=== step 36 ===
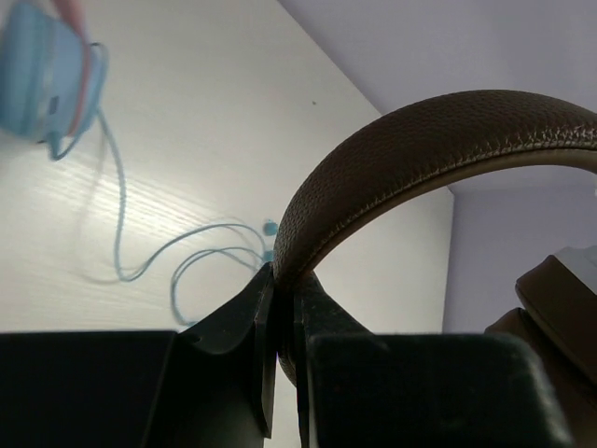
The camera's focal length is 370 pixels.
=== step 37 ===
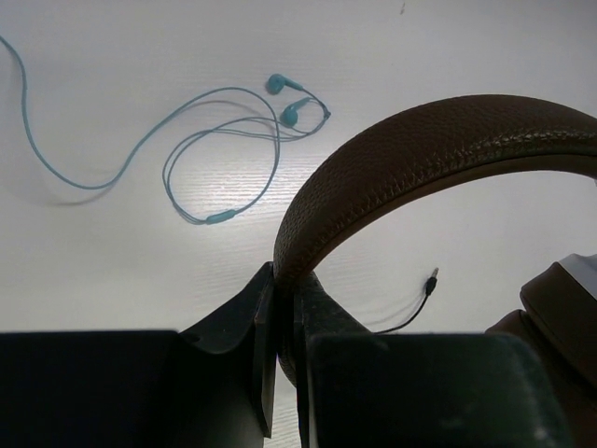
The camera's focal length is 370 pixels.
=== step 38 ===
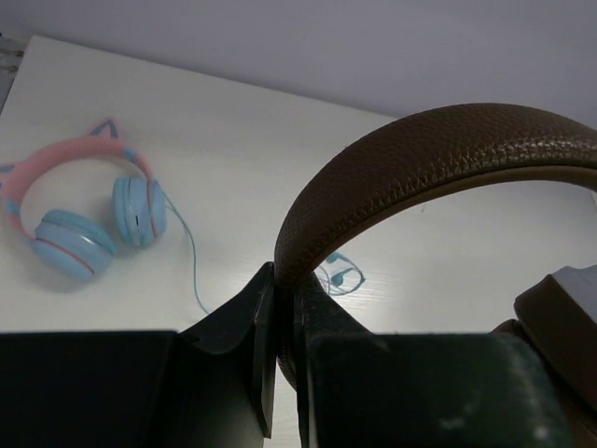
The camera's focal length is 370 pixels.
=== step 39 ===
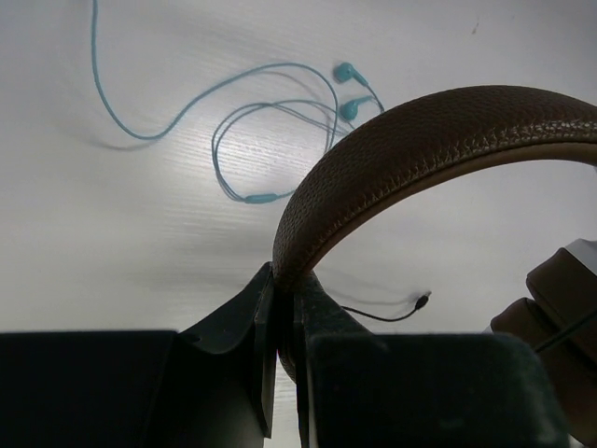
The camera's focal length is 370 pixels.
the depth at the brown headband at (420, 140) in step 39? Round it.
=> Depth: 4 inches.
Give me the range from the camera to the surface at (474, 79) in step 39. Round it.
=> It's about 17 inches away.
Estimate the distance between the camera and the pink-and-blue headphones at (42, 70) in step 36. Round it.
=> Depth: 9 inches.
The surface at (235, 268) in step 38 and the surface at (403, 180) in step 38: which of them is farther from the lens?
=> That would be the surface at (235, 268) in step 38.
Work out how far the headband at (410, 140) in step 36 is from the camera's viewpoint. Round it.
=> The headband at (410, 140) in step 36 sits about 4 inches away.
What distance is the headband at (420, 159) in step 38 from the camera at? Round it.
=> Somewhere near 4 inches.
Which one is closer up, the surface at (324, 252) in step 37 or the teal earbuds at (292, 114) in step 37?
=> The surface at (324, 252) in step 37 is closest.
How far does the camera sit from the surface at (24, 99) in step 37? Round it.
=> 11 inches, roughly.
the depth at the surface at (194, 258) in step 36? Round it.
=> Roughly 15 inches from the viewpoint.
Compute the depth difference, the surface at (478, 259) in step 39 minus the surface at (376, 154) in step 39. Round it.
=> The surface at (478, 259) in step 39 is farther by 13 inches.
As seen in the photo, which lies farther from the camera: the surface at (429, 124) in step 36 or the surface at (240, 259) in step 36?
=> The surface at (240, 259) in step 36 is further.
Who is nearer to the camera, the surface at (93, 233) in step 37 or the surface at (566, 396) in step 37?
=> The surface at (566, 396) in step 37 is nearer the lens.
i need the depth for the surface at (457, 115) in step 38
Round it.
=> Around 4 inches.
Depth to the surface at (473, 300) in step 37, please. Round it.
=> Depth: 16 inches.
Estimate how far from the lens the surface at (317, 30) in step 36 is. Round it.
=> Close to 21 inches.
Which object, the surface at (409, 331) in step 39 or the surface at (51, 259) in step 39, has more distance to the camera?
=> Probably the surface at (409, 331) in step 39.
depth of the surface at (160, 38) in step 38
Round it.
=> About 22 inches.
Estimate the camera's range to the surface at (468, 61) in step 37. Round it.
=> 18 inches or so.
